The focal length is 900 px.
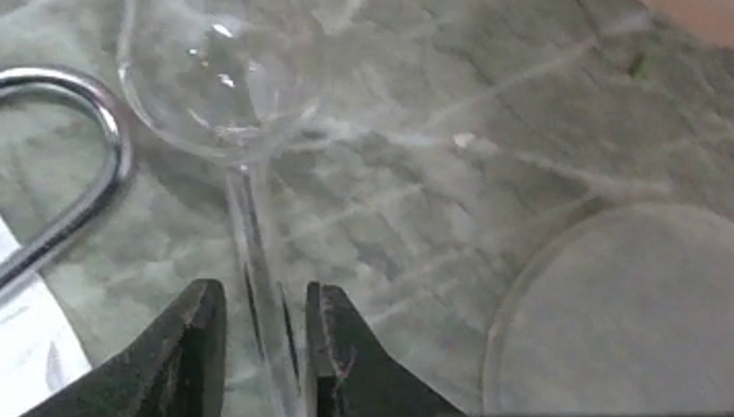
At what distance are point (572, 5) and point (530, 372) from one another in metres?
0.067

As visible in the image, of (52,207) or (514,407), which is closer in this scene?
(52,207)

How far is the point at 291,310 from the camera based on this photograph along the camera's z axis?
15.6 centimetres

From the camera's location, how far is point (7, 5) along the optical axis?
0.137 meters

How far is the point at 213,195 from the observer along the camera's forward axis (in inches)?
5.90

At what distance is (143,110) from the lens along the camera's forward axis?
14.5cm

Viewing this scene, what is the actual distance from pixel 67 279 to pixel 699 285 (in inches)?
4.62

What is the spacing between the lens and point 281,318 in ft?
0.512

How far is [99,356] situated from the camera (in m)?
0.149

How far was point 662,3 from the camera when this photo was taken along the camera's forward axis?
163 mm

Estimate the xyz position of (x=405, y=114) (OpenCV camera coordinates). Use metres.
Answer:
(0.006, -0.016, 0.156)

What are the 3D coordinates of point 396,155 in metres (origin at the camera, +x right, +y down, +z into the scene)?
(0.005, -0.009, 0.157)

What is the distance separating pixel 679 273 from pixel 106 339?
107 millimetres

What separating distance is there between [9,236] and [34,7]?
1.46 inches

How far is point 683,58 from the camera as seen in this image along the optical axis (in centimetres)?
16.9

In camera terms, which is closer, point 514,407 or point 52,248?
point 52,248

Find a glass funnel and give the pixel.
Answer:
[213,52]
